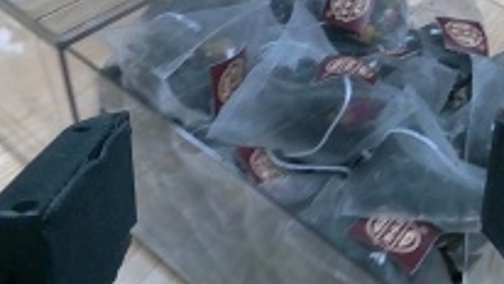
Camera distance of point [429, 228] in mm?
150 mm

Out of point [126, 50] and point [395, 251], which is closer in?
point [395, 251]

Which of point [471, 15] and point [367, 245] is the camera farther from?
point [471, 15]

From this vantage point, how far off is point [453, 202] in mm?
152 mm

